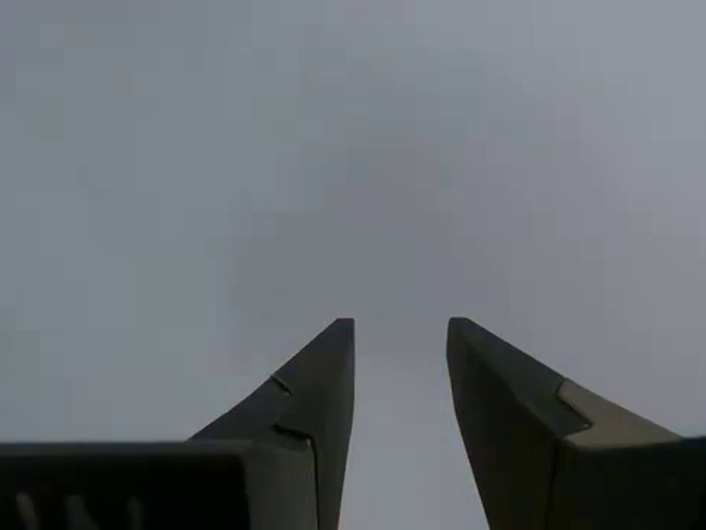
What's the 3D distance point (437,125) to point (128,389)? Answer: 162 mm
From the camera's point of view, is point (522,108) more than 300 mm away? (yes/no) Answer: no
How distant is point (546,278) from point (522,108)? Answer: 65 mm
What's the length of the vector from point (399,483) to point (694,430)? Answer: 121 mm
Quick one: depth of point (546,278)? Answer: 184 mm
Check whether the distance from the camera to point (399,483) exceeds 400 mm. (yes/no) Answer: no
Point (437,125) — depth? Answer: 179 mm
